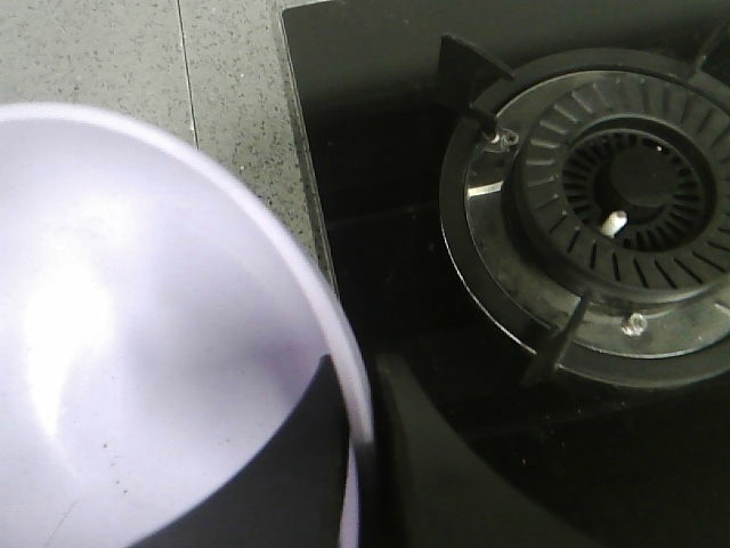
the depth at the spot at (x=241, y=113)? I need it in centimetres.
Answer: Measured from the camera, the spot at (x=241, y=113) is 32.7 centimeters away.
Would you say the spot at (x=695, y=322) lies more than 50 centimeters from where the camera is?
Answer: No
What's the depth to the spot at (x=264, y=120)? I need it in centimetres.
Answer: In camera coordinates, the spot at (x=264, y=120) has a depth of 32.4 centimeters.
Would you say the spot at (x=218, y=377) or the spot at (x=327, y=107) is farther from the camera?
Answer: In terms of distance to the camera, between the spot at (x=218, y=377) and the spot at (x=327, y=107) the larger belongs to the spot at (x=327, y=107).
Judging from the image, how far is the spot at (x=327, y=107) from the spot at (x=241, y=113)? I need it in centimetres.
Answer: The distance from the spot at (x=327, y=107) to the spot at (x=241, y=113) is 5.1 centimeters.
